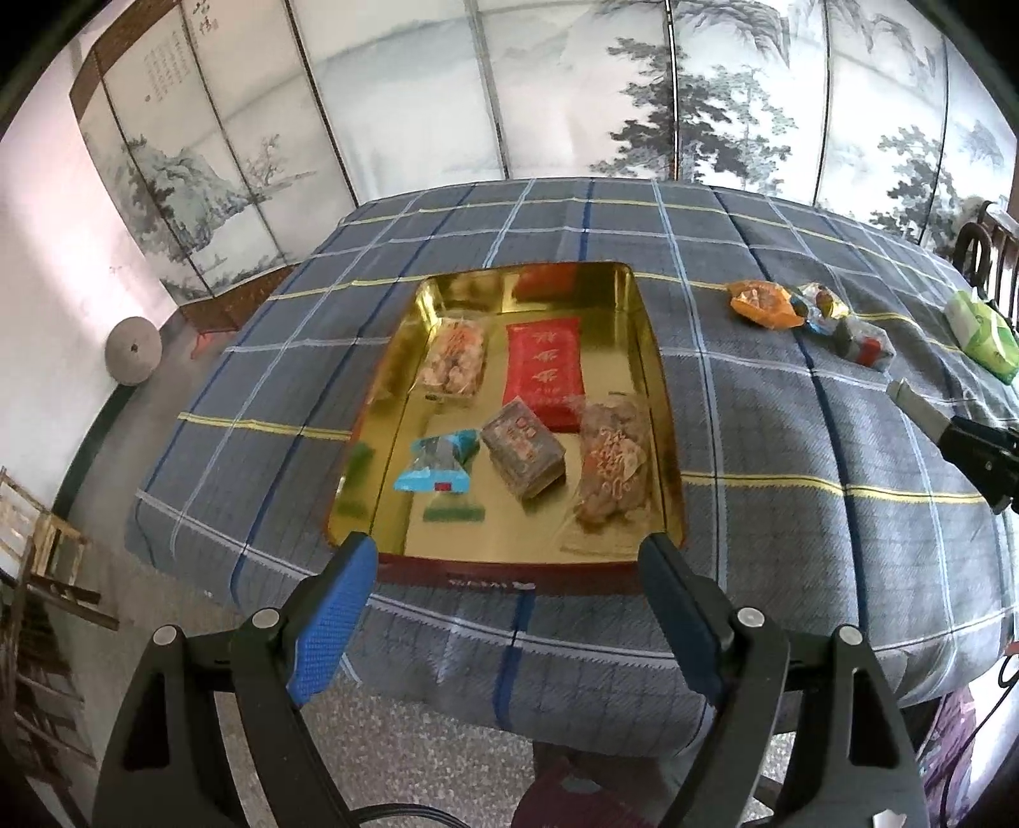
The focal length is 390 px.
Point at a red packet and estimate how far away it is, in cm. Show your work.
Position in the image: (542, 375)
Opposite edges: (507, 374), (581, 374)
Size in pixels = 581 - 507 = 74 px
Actual size ~ 5.1 cm
Distance from the camera = focal length * actual size / size in pixels = 390 * 5.1 / 74 = 26.9 cm
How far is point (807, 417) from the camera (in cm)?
22.3
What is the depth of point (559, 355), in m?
0.27
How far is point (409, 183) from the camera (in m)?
1.01
